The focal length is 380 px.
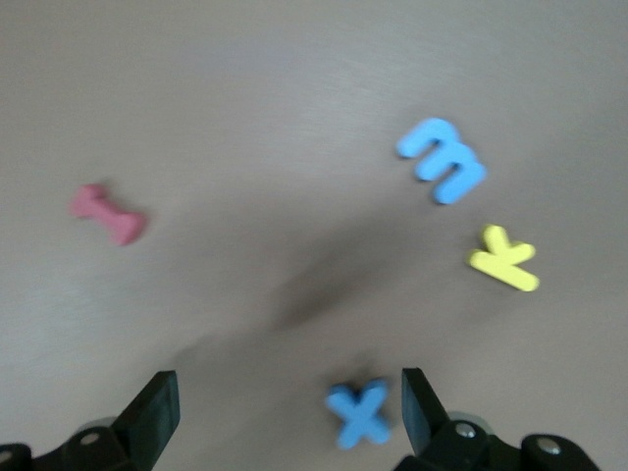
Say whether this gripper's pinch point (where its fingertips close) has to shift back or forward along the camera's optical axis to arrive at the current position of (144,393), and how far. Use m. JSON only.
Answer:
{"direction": "back", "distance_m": 0.036}

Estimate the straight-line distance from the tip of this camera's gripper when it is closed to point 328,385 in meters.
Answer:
0.048

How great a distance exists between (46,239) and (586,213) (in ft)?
0.888

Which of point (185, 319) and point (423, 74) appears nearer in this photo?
point (423, 74)

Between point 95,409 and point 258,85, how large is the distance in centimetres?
19.2

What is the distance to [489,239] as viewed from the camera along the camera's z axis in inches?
7.22

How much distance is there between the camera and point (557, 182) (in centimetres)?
18.5

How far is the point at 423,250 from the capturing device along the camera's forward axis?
19.1 cm

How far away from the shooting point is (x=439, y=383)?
203 millimetres

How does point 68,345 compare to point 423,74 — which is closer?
point 423,74

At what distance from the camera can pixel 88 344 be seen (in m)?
0.199

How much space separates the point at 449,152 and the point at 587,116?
2.73 inches

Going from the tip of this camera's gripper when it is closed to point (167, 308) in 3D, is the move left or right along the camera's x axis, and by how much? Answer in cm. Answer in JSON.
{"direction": "left", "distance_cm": 6.6}

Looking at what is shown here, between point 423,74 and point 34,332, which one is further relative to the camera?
point 34,332

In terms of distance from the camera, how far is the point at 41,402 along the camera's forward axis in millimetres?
204

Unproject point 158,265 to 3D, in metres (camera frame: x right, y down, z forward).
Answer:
(-0.080, 0.014, 0.192)

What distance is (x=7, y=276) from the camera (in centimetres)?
19.2

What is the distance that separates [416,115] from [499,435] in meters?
0.177

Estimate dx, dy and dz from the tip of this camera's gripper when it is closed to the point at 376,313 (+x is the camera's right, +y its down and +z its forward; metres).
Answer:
(0.042, -0.020, 0.033)

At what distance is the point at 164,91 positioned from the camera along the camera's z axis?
17.8 cm

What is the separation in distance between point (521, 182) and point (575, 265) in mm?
53

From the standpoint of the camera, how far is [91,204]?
0.183 metres

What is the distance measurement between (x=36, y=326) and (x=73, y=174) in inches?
3.28

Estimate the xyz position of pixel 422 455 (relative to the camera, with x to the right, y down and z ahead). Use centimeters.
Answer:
(2.6, 5.3, 9.1)

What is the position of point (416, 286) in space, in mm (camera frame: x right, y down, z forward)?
(51, 25, 194)
